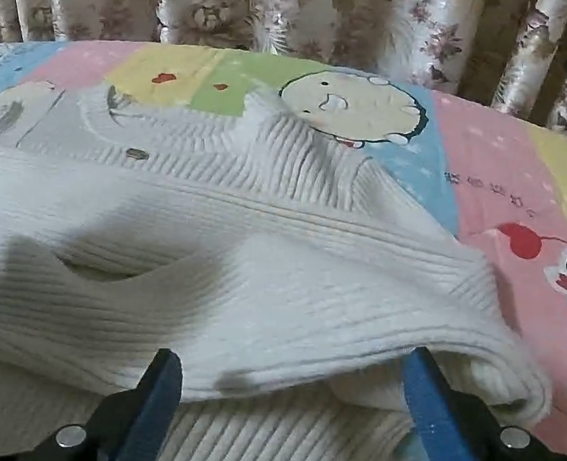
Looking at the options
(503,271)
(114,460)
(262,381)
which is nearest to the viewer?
(114,460)

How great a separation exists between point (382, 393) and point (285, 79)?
331 millimetres

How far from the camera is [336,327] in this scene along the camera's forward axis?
5.96 inches

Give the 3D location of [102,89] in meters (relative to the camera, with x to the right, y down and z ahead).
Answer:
(-0.169, -0.132, 0.347)

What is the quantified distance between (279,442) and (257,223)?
0.126m

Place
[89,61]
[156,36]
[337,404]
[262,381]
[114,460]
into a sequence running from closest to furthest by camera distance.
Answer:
[114,460] → [262,381] → [337,404] → [89,61] → [156,36]

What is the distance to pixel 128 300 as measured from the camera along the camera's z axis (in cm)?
18.5

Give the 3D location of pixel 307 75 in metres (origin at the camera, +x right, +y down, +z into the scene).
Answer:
(0.025, -0.164, 0.418)

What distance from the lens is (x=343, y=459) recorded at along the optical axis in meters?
0.149

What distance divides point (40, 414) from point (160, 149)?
0.662 ft

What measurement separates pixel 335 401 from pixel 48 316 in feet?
0.450

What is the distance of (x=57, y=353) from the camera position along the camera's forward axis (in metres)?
0.159

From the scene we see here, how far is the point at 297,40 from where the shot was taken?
0.573 metres

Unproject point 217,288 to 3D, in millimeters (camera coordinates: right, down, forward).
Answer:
(-30, 26, 184)

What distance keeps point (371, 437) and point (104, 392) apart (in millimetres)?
114

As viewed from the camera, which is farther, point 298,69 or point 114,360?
point 298,69

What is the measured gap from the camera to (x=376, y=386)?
0.537ft

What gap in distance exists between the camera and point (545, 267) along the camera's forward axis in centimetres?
25.3

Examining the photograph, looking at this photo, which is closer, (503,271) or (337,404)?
(337,404)

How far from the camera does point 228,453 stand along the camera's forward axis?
149mm

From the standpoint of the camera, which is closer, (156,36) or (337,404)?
(337,404)

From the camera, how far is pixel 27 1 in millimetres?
634

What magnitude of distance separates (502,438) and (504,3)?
0.646m
